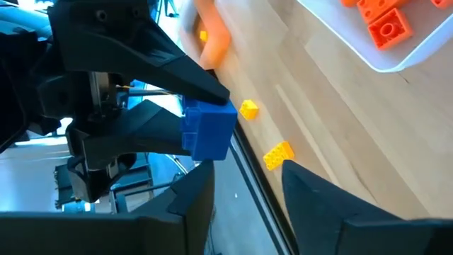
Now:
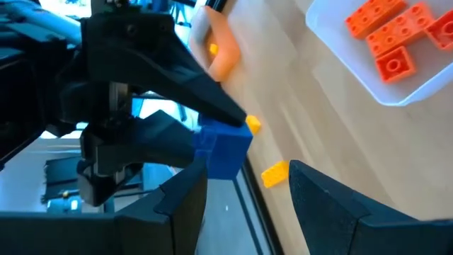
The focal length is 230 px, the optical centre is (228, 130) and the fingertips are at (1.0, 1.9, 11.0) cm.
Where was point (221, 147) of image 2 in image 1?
[207, 126]
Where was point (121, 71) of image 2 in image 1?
[97, 59]
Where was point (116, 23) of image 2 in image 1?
[84, 9]
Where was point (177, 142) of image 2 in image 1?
[164, 128]
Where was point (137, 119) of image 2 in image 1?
[122, 110]
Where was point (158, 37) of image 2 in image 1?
[132, 22]
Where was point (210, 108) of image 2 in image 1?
[192, 89]
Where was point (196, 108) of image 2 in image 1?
[178, 91]
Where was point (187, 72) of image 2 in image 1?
[166, 55]
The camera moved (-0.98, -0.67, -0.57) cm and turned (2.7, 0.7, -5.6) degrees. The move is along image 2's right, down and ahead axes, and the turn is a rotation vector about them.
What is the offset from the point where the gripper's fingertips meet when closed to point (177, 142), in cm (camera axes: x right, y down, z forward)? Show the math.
Same point in image 1: (164, 128)
Lens distortion: small
Corrected for the turn = (164, 128) rotated by (-2.7, -0.7, 5.6) degrees = (161, 132)
Shift in x = 161 - 177 = -16 px
Pixels from centre = 161 - 228 = -67 px
Depth = (focal length * move right - pixels from centre * move ahead) / shift = (230 * (-0.98) - (-67) * (-0.57)) / (-16) = (-225.4 - 38.19) / (-16) = -263.59 / (-16) = 16.5 cm
Right of the camera = (x - centre x) * depth / focal length = (177 - 228) * 16.5 / 230 = -3.7 cm
Down from the camera = (y - centre y) * depth / focal length = (142 - 130) * 16.5 / 230 = 0.9 cm
From the fingertips = (right, down, depth) - fingertips = (-3.7, 0.9, 16.5) - (1.0, 1.9, 11.0) = (-4.7, -1.0, 5.5) cm
If I closed now, would that point be between the fingertips? no
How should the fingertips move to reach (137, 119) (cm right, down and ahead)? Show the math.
Same point in image 1: (122, 110)
Lens distortion: small
Corrected for the turn = (122, 110) rotated by (-2.7, -0.7, 5.6) degrees = (121, 110)
Shift in x = 121 - 137 = -16 px
Pixels from centre = 121 - 228 = -107 px
Depth = (focal length * move right - pixels from centre * move ahead) / shift = (230 * (-0.98) - (-107) * (-0.57)) / (-16) = (-225.4 - 60.99) / (-16) = -286.39 / (-16) = 17.9 cm
Right of the camera = (x - centre x) * depth / focal length = (137 - 228) * 17.9 / 230 = -7.1 cm
Down from the camera = (y - centre y) * depth / focal length = (119 - 130) * 17.9 / 230 = -0.9 cm
From the fingertips = (right, down, depth) - fingertips = (-7.1, -0.9, 17.9) - (1.0, 1.9, 11.0) = (-8.1, -2.8, 6.9) cm
If I closed now, would that point be between the fingertips? no
